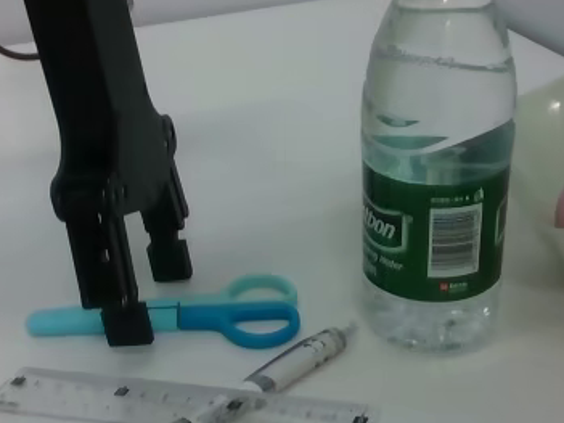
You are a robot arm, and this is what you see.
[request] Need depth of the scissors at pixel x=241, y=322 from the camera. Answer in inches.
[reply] Roughly 17.4 inches
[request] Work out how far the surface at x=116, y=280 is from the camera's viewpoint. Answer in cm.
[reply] Roughly 38.3 centimetres
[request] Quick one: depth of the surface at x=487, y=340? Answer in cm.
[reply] Roughly 42.3 centimetres
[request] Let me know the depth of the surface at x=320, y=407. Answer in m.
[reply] Roughly 0.386 metres
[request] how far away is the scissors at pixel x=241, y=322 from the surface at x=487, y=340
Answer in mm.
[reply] Roughly 110 millimetres
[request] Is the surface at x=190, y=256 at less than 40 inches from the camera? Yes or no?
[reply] Yes
